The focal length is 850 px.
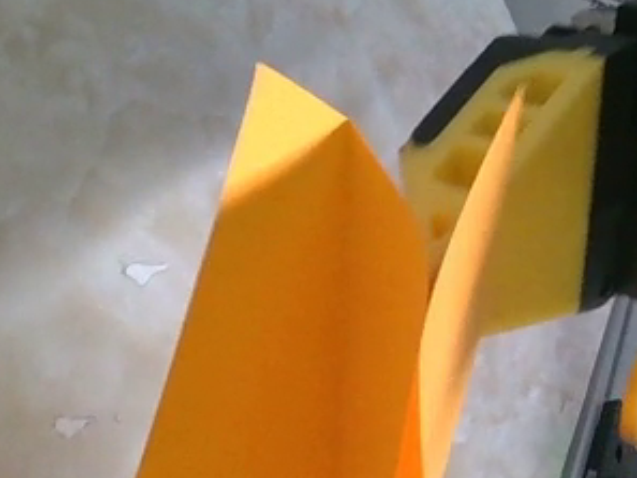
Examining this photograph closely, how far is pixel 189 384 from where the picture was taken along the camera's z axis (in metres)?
0.124

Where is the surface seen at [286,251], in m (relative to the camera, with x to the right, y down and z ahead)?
(-0.005, 0.002, 0.132)

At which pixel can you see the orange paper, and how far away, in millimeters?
(282, 434), 124 millimeters

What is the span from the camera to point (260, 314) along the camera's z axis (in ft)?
0.422

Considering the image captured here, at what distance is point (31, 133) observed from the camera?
23.1cm

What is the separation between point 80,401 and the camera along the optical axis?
0.213m

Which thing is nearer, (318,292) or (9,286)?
(318,292)

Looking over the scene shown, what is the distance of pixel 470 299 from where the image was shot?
0.133 meters

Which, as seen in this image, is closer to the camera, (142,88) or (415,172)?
(415,172)

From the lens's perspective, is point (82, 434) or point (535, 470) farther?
point (535, 470)

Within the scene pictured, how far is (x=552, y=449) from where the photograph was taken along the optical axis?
430 millimetres

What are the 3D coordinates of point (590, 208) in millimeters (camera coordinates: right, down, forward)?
(58, -6, 176)

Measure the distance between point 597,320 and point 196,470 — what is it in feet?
1.568

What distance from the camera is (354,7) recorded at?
0.409 metres

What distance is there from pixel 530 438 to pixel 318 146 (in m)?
0.315

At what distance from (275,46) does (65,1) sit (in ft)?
0.330

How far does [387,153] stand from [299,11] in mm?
71

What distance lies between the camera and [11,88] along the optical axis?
0.231 metres
